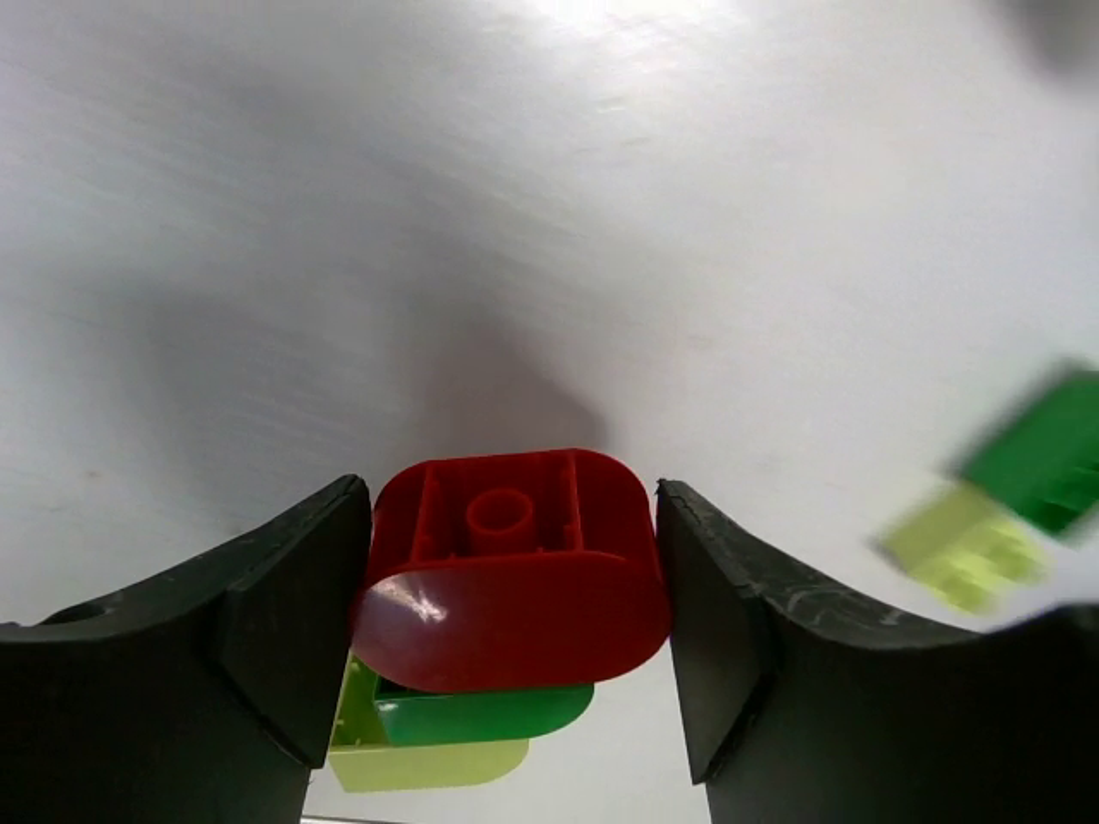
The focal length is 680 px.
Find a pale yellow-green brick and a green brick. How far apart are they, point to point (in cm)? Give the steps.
Pale yellow-green brick: at (959, 545), depth ≈ 19.8 cm
Green brick: at (1039, 467), depth ≈ 18.3 cm
Offset across the image ≈ 2.7 cm
Depth offset = 19.8 - 18.3 = 1.5 cm
Straight-line distance = √(offset across the image² + depth offset²) = √(2.7² + 1.5²) = 3.1 cm
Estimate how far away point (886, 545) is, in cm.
21.8
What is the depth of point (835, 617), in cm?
7.3
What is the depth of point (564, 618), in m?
0.121
